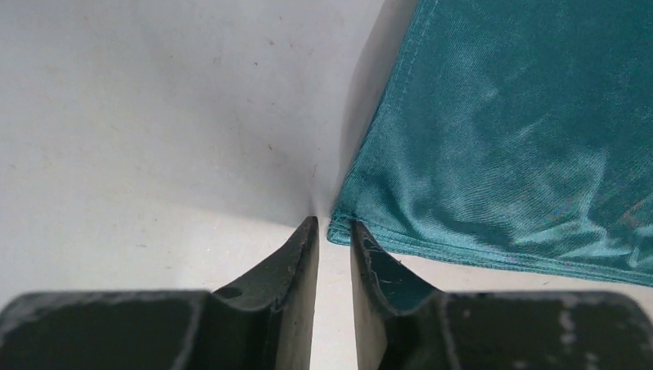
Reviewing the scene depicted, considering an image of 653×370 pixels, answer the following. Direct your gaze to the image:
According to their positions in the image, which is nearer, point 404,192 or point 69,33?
point 69,33

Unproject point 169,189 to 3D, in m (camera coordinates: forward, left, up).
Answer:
(0.135, 0.060, -0.002)

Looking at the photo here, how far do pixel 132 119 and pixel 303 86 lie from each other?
0.192 feet

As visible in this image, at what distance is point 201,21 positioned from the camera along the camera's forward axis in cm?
10.6

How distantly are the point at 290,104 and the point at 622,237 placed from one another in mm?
188

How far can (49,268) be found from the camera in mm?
148

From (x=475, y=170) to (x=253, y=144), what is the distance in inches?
3.62

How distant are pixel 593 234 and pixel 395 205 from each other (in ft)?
0.373

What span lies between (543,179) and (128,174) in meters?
0.171

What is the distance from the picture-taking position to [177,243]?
149 millimetres

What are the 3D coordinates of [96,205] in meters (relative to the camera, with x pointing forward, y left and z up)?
(0.135, 0.087, -0.008)

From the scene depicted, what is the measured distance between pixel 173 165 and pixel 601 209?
0.643 ft

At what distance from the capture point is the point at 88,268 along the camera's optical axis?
15.1 centimetres

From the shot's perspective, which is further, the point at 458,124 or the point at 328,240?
the point at 328,240

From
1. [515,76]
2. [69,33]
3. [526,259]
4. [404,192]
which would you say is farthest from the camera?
[526,259]

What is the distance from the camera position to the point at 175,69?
0.370 ft

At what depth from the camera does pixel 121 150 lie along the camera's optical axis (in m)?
0.124

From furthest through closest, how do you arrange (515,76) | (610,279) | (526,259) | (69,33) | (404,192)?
(610,279) > (526,259) > (404,192) > (515,76) > (69,33)

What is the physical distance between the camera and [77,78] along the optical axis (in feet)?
0.362

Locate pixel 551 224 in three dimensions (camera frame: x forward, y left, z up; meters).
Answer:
(0.169, -0.111, -0.020)

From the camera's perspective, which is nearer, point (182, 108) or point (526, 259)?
point (182, 108)

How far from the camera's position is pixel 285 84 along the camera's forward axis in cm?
12.0

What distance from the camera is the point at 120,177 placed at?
130 mm
